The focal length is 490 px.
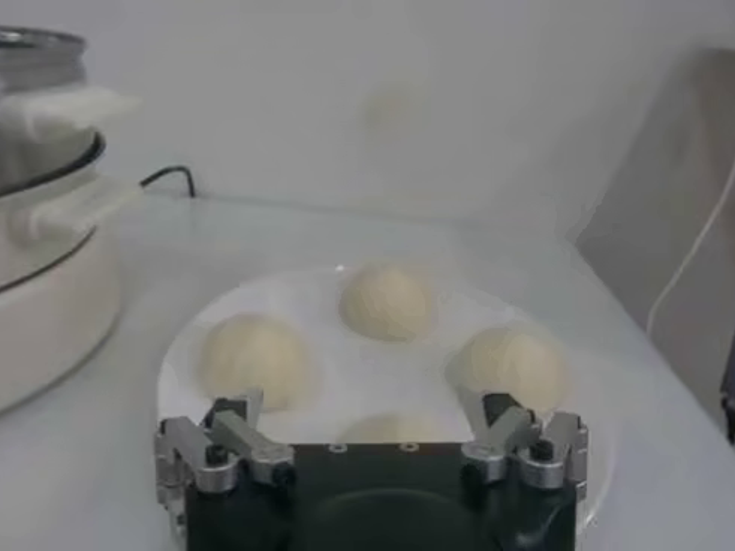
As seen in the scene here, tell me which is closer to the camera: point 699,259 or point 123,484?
point 123,484

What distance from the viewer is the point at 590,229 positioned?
680 millimetres

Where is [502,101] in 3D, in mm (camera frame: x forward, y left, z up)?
(608, -161, 210)

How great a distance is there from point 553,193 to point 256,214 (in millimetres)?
389

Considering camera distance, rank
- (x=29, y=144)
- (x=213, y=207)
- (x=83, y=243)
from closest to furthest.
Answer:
(x=29, y=144)
(x=83, y=243)
(x=213, y=207)

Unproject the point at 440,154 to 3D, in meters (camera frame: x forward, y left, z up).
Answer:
(0.635, -0.092, 0.152)

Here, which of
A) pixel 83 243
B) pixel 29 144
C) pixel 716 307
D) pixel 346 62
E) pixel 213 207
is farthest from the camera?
pixel 716 307

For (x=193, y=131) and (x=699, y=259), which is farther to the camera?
(x=699, y=259)

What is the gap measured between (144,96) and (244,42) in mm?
145

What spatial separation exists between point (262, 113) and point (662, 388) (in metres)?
0.51

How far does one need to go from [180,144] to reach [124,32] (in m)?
0.14

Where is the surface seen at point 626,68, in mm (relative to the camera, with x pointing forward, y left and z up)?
(595, -302, 242)

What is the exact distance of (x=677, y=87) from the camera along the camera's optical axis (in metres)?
0.60

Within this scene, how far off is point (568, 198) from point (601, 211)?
0.163 feet

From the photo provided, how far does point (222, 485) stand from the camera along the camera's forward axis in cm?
13.9

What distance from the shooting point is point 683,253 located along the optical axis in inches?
27.31

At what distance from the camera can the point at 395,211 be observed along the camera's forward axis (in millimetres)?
666

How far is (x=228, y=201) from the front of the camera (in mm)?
661

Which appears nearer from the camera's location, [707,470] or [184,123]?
[707,470]

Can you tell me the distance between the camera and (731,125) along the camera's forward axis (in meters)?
0.62

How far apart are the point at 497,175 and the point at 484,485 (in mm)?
550

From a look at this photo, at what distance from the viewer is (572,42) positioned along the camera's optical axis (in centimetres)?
58.2

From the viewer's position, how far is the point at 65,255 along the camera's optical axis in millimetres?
315
